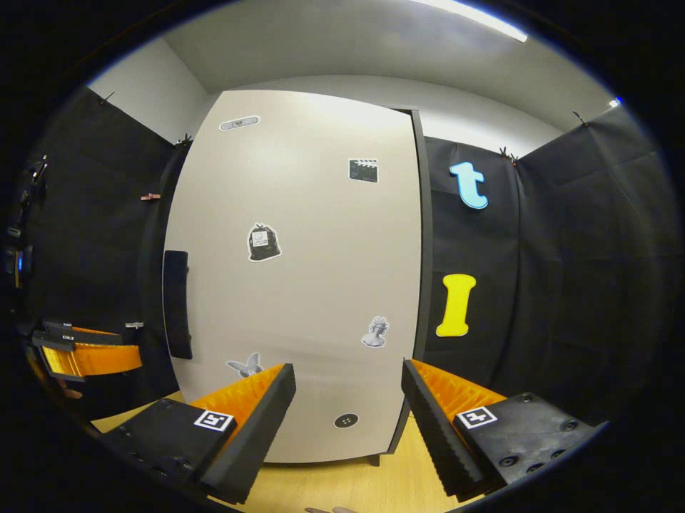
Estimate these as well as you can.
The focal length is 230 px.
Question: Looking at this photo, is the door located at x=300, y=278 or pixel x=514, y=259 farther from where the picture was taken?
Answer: pixel x=514, y=259

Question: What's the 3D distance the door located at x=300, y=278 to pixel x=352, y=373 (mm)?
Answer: ~165 mm

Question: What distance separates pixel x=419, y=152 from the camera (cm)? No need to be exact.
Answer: ~32 cm

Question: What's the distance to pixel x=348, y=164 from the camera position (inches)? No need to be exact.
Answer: ~12 in

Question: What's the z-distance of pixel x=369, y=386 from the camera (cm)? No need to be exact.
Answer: ~28 cm

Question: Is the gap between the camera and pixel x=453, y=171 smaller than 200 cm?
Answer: yes

